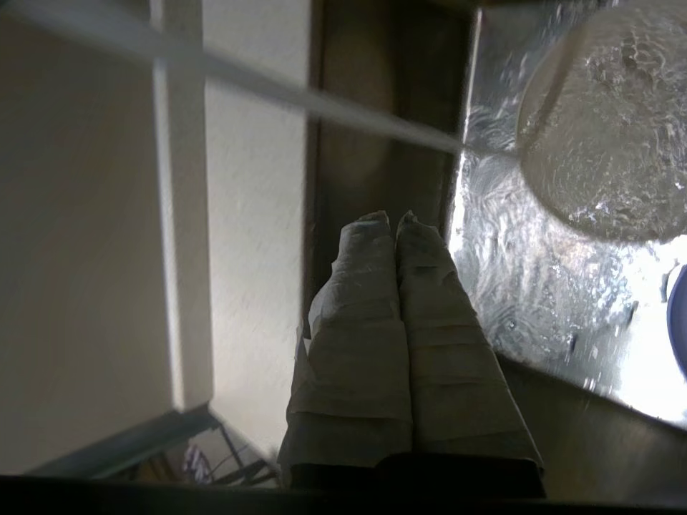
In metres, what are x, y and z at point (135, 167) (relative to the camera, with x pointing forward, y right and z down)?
(0.451, -0.202, -0.087)

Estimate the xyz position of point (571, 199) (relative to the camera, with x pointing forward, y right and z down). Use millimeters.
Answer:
(445, 220, -56)

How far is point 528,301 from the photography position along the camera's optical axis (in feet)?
1.66

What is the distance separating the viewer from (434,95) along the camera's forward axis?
18.54 inches

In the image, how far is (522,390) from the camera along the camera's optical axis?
52.0 cm

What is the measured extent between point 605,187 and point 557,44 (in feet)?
0.45

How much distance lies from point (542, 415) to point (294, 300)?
305 millimetres

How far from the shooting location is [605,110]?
0.40 m

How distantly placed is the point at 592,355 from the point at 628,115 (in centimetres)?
23.3

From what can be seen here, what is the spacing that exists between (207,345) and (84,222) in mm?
190

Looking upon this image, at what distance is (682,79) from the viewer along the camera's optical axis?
362 millimetres

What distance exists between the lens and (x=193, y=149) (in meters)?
0.46

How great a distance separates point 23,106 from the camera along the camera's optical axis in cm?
38.2

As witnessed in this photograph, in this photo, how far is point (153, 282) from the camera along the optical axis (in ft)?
1.64

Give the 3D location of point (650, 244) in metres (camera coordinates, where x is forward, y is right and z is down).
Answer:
(0.405, 0.272, -0.012)

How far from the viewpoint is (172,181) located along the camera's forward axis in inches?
18.33

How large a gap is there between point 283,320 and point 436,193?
229mm

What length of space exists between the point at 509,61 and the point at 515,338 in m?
0.30
